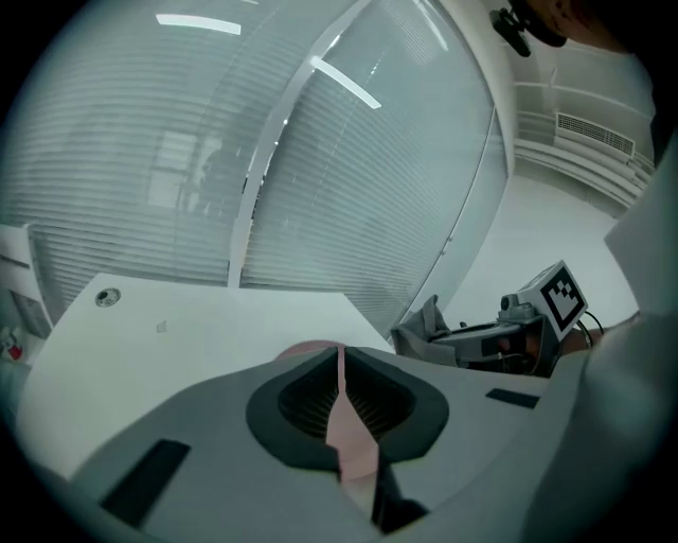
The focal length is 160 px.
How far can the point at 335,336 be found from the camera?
392 millimetres

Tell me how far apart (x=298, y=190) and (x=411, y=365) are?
0.432 metres

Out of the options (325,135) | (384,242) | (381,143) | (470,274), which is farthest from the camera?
(470,274)

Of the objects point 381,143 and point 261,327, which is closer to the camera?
point 261,327

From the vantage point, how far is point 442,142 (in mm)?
515

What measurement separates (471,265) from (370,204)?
1.694 m

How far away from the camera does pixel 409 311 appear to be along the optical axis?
1099 mm

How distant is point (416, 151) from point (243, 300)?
0.759 metres

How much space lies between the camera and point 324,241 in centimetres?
50.0

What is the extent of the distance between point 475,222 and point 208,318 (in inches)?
64.16

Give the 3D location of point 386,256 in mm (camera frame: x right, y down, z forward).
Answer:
(200, -64, 681)

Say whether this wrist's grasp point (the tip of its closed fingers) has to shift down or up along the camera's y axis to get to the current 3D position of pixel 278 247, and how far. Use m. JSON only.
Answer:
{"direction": "up", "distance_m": 0.120}

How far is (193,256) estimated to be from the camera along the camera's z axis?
32.0 centimetres

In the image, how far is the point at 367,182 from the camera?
0.466 m

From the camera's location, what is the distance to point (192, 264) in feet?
1.075

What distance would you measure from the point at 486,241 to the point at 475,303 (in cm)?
70.6

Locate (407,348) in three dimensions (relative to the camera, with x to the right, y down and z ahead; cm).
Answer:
(8.7, 10.1, 18.7)

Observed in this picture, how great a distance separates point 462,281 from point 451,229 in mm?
1032

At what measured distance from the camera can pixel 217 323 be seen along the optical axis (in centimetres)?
27.4

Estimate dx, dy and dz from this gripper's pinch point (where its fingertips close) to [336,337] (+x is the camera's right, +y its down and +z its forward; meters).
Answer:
(-0.018, 0.118, 0.279)

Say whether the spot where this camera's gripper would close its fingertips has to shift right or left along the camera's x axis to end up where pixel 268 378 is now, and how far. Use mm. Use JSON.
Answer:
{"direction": "left", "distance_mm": 41}

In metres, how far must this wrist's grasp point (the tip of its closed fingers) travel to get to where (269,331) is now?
0.281

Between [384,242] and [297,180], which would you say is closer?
[297,180]

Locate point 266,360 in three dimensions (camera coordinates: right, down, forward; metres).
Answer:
(-0.138, 0.167, 0.261)

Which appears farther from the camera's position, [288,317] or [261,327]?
[288,317]

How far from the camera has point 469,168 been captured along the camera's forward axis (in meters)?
0.689

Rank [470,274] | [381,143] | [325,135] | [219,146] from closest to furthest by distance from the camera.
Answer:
1. [219,146]
2. [325,135]
3. [381,143]
4. [470,274]
